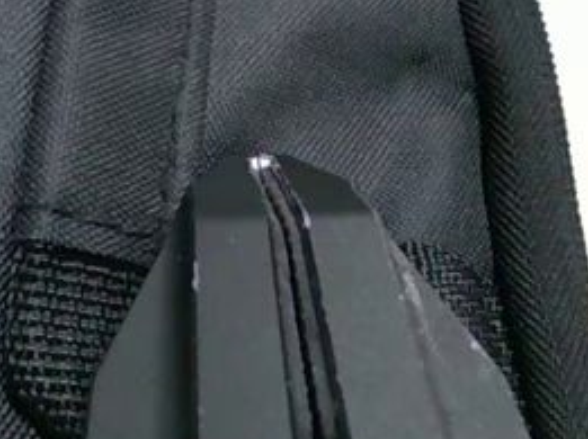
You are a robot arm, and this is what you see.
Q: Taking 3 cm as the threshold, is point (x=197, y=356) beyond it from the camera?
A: yes
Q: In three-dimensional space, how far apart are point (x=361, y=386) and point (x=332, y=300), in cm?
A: 0.7
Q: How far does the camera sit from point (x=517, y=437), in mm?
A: 65
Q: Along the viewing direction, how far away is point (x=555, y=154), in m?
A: 0.115
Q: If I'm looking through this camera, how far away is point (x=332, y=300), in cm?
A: 6.8
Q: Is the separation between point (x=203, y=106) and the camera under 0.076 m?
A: no
